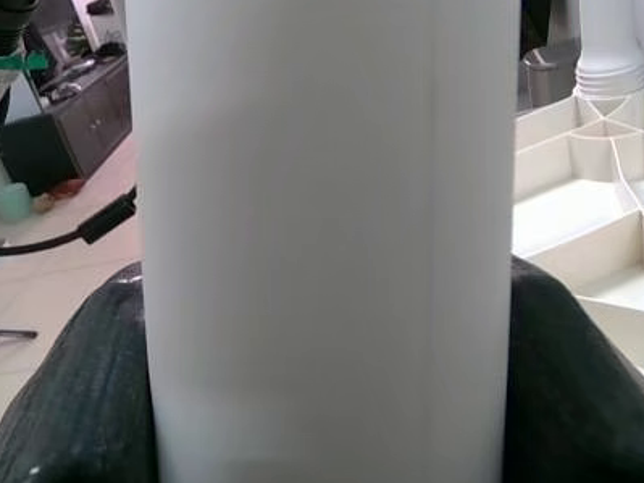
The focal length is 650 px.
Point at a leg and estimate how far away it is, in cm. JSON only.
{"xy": [320, 202], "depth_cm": 5.5}
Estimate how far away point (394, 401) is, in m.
0.057
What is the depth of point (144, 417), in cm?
6.1
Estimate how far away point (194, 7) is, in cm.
5.7
